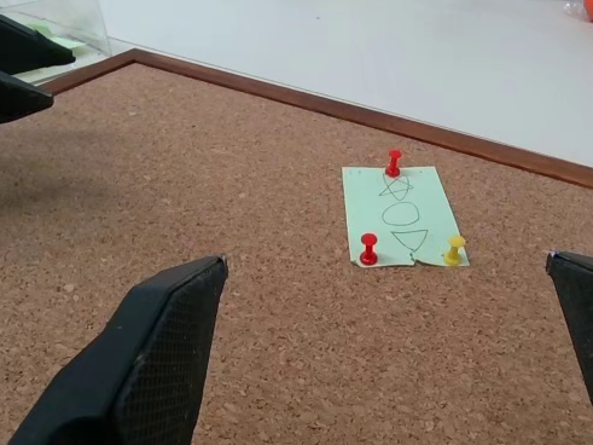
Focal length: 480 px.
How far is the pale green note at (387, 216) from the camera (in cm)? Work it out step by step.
True span ≈ 5.0 cm
Endpoints: (346, 217), (453, 215)
Apparent span = √((453 − 346)² + (217 − 215)²) = 107 px
Distance = focal length × true span ÷ apparent span = 480 × 5.0 ÷ 107 = 22.4 cm
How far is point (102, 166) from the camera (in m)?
0.248
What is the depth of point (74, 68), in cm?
36.1
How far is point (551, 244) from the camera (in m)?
0.208
